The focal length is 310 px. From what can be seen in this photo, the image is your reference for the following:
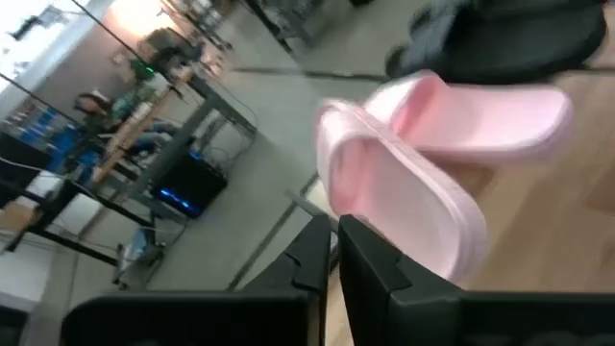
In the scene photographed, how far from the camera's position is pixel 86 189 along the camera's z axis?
7.431ft

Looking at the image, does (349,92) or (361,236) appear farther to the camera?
(349,92)

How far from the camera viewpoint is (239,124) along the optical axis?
292.4 centimetres

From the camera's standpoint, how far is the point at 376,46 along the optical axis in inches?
104.87

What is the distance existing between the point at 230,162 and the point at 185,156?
24.47 inches

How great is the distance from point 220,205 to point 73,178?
107.5cm

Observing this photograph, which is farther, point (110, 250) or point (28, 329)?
point (28, 329)

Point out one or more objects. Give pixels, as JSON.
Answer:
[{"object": "pink slides", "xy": [422, 183]}]

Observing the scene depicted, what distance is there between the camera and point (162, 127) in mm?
2593

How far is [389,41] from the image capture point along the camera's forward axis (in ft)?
8.478

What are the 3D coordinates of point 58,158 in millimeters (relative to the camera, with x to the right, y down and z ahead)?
(-1940, -136, 2376)

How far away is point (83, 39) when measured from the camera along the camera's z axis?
3.240 meters

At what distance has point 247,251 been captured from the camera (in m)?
2.100

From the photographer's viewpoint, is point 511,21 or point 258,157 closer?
point 511,21

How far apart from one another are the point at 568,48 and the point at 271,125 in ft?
9.187

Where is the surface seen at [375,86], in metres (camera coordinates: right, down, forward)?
(0.493, -0.667, 2.338)

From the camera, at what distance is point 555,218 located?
373 mm

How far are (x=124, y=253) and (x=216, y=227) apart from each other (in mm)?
799
